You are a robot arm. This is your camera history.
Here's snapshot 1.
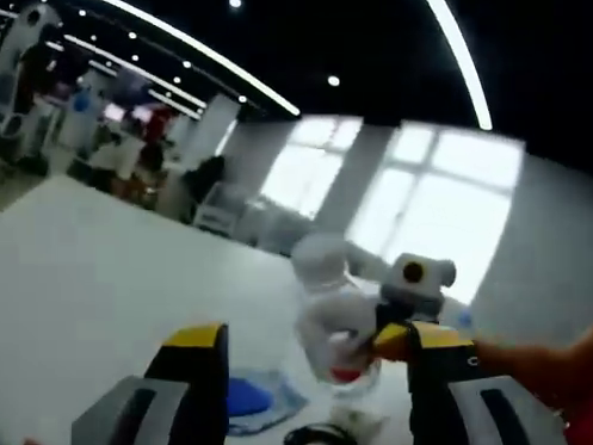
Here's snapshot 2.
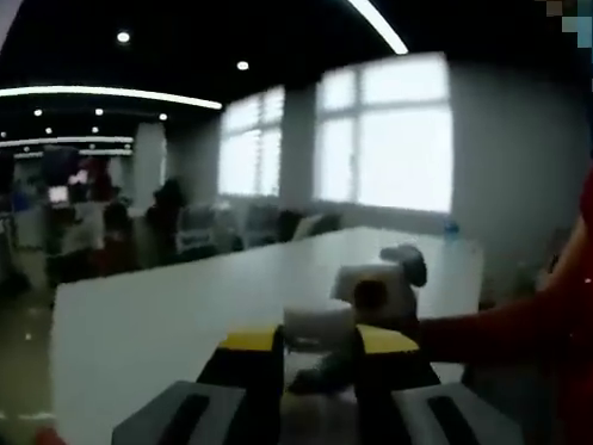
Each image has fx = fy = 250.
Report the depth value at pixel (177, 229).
about 2.59 m
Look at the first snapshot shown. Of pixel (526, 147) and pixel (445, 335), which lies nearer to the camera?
pixel (445, 335)
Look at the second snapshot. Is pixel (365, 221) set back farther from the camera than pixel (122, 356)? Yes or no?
yes
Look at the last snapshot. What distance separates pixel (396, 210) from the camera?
about 2.59 m
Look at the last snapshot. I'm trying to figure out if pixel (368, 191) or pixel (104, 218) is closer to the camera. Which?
pixel (104, 218)
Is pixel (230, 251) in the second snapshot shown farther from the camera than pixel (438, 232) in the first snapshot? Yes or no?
yes
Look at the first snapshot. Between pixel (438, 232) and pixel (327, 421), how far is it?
about 2.42 m
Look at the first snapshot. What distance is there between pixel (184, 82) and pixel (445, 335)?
about 6.42 m
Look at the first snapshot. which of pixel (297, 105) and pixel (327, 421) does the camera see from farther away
pixel (297, 105)
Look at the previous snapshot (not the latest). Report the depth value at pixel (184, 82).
about 4.87 m
